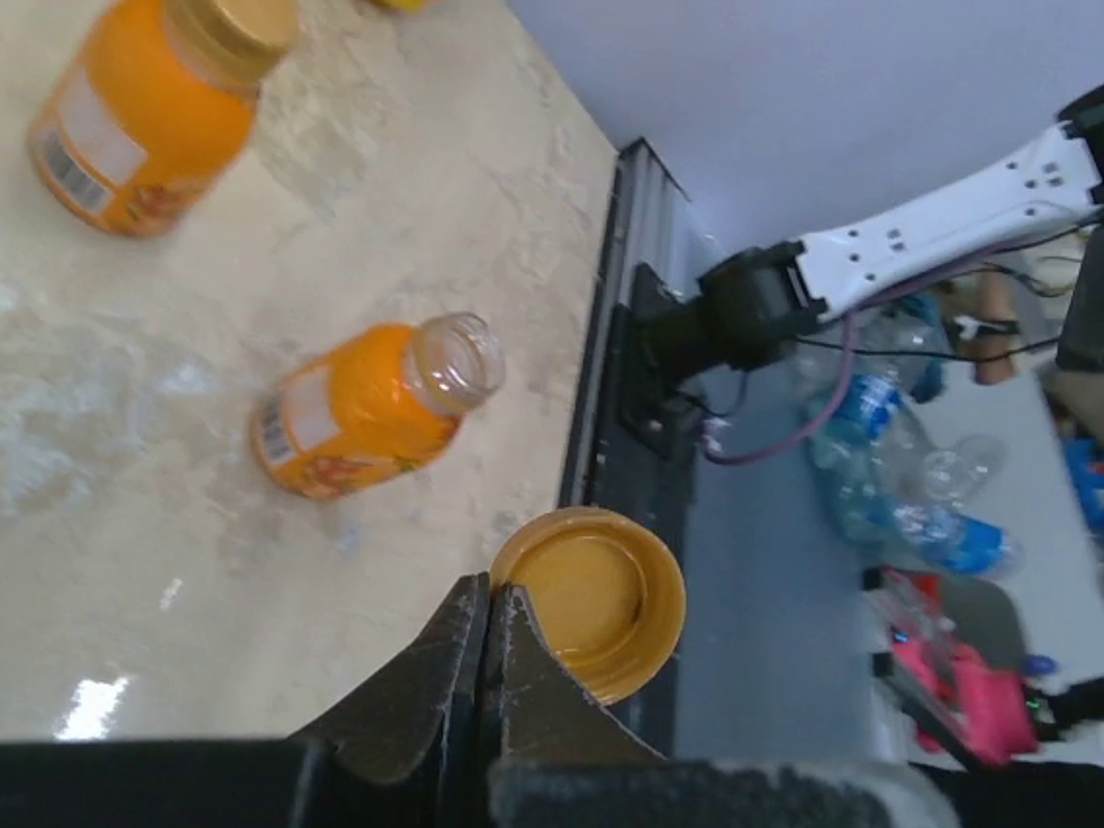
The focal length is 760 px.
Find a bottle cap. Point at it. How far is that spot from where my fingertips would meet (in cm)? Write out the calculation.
Where the fingertips would meet: at (491, 598), depth ~ 14.8 cm
Bottle cap: at (589, 601), depth ~ 15.3 cm
Ahead = object depth - fingertip depth = 15.3 - 14.8 = 0.5 cm
Right of the fingertips ~ 2.0 cm
Down from the fingertips ~ 0.1 cm
Straight-line distance = sqrt(ahead**2 + right**2 + down**2) = sqrt(0.5**2 + 2.0**2 + 0.1**2) = 2.1 cm
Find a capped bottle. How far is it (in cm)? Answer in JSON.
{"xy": [144, 107], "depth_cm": 26.7}
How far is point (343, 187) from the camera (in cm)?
44.1
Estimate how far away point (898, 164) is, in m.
0.79
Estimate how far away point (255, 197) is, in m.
0.39
